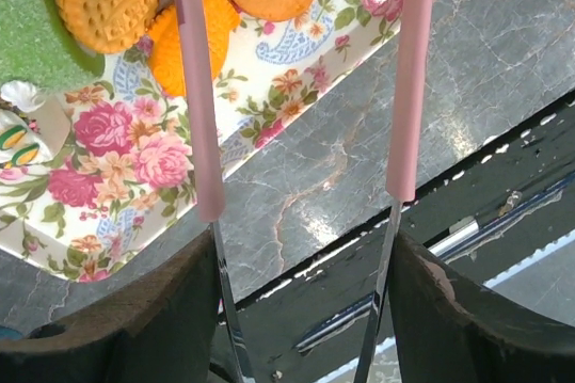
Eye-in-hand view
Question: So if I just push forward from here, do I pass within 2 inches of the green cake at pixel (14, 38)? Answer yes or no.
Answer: No.

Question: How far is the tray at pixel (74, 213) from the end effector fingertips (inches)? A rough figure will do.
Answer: 7 inches.

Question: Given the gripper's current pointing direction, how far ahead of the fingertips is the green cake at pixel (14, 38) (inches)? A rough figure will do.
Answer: 2 inches.

